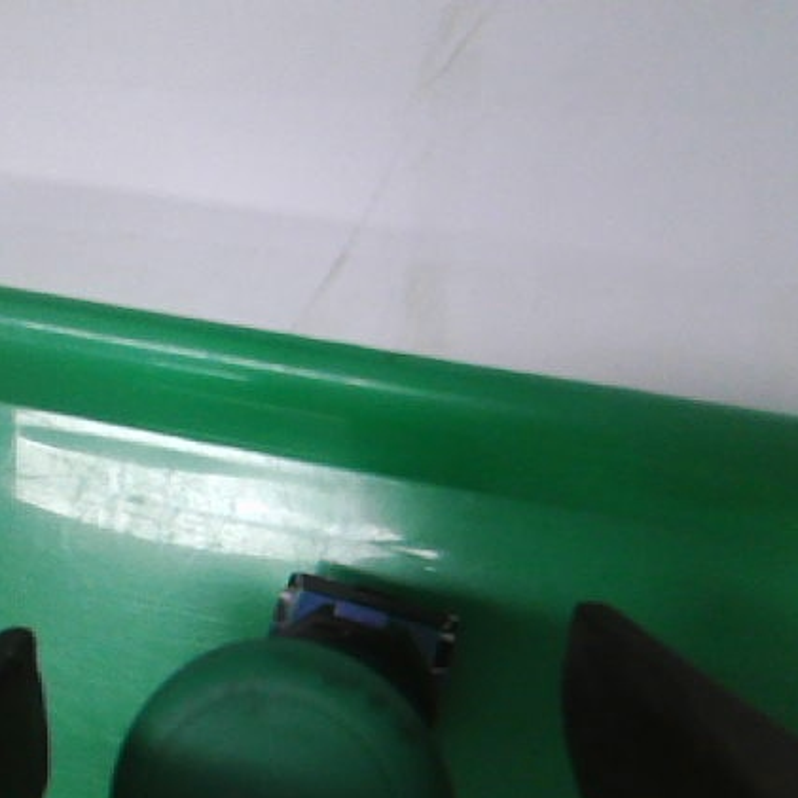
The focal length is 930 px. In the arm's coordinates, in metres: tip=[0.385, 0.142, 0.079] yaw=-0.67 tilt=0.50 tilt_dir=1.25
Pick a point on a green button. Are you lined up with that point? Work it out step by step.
Green button: at (281, 781)
Where the gripper would land: (317, 689)
Error right in the picture ≈ -0.002 m
Error up in the picture ≈ -0.008 m
Picture right, in the arm's axes = (cos(yaw), sin(yaw)) = (cos(-0.67), sin(-0.67)) = (0.784, -0.621)
Picture up, in the arm's axes = (-sin(yaw), cos(yaw)) = (0.621, 0.784)
Move = error right × picture right + error up × picture up = -0.002 × (0.784, -0.621) + (-0.008) × (0.621, 0.784) = (-0.007, -0.005) m
Target = tip + move = (0.385, 0.142) + (-0.007, -0.005) = (0.378, 0.137) m
Distance to move = √((-0.007)² + (-0.005)²) = 0.009 m
Lined up (within 0.02 m)? 0.009 < 0.02, so yes
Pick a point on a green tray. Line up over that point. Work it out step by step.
Green tray: at (107, 478)
Where the gripper would land: (317, 689)
Error right in the picture ≈ -0.054 m
Error up in the picture ≈ 0.031 m
Picture right, in the arm's axes = (cos(yaw), sin(yaw)) = (cos(-0.67), sin(-0.67)) = (0.784, -0.621)
Picture up, in the arm's axes = (-sin(yaw), cos(yaw)) = (0.621, 0.784)
Move = error right × picture right + error up × picture up = -0.054 × (0.784, -0.621) + 0.031 × (0.621, 0.784) = (-0.023, 0.058) m
Target = tip + move = (0.385, 0.142) + (-0.023, 0.058) = (0.362, 0.200) m
Distance to move = √((-0.023)² + 0.058²) = 0.062 m
Lined up before moving (within 0.02 m)? 0.062 ≥ 0.02, so no
